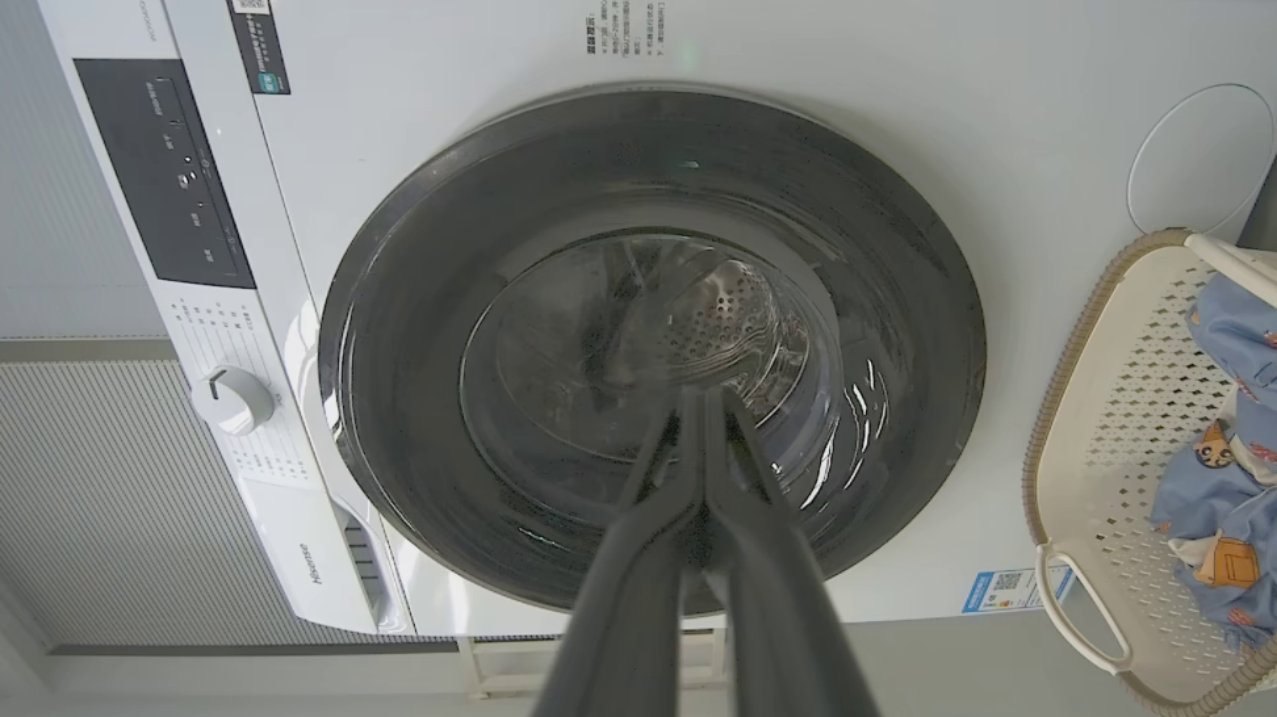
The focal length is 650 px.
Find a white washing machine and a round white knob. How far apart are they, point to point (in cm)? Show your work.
White washing machine: at (523, 191), depth ≈ 36.2 cm
Round white knob: at (231, 397), depth ≈ 44.7 cm
Difference across the image ≈ 26.0 cm
Depth difference = 44.7 - 36.2 = 8.5 cm
Distance = √(difference across the image² + depth difference²) = √(26.0² + 8.5²) = 27.4 cm
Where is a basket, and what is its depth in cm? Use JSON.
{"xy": [1137, 394], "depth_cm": 49.0}
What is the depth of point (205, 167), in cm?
38.4
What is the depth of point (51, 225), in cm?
113.1
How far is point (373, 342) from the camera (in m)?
0.406
